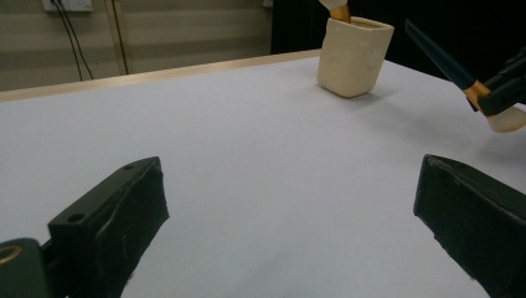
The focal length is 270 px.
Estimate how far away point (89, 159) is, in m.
0.260
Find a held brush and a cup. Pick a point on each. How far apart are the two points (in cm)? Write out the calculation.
Held brush: at (462, 73), depth ≈ 28.9 cm
Cup: at (354, 56), depth ≈ 39.8 cm
Difference in the image plane ≈ 9.8 cm
Depth difference = 39.8 - 28.9 = 10.9 cm
Distance = √(difference in the image plane² + depth difference²) = √(9.8² + 10.9²) = 14.7 cm
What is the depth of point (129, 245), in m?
0.072
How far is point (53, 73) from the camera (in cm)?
119.7
